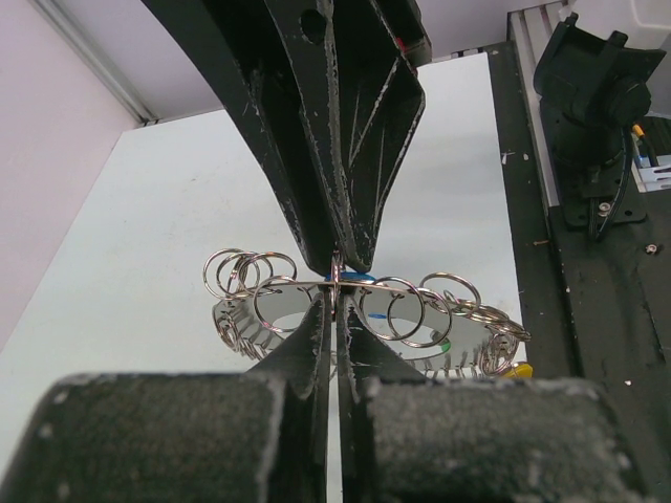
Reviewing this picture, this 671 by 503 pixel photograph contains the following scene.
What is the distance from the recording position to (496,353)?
0.17 m

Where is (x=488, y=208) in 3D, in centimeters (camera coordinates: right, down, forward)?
(16.8, -5.3, 46.2)

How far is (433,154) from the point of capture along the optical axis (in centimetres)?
53.0

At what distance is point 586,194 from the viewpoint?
0.42m

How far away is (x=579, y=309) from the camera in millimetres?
370

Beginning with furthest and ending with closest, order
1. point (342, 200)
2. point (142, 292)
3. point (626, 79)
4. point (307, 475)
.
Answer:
1. point (142, 292)
2. point (626, 79)
3. point (342, 200)
4. point (307, 475)

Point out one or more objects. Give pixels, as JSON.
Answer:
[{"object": "keyring", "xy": [267, 307]}]

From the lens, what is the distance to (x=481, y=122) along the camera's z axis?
1.754ft

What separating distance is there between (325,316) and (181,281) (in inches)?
18.81

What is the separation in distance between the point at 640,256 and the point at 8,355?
30.99 inches

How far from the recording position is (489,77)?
1.899 feet

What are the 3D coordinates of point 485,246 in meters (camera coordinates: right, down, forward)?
(0.157, -0.008, 0.437)

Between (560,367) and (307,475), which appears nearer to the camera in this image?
(307,475)

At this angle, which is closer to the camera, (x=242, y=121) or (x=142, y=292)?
(x=242, y=121)

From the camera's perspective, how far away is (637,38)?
314 millimetres

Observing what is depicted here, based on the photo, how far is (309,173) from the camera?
15.2 cm

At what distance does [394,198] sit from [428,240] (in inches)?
3.09

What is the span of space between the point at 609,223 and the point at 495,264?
0.11m
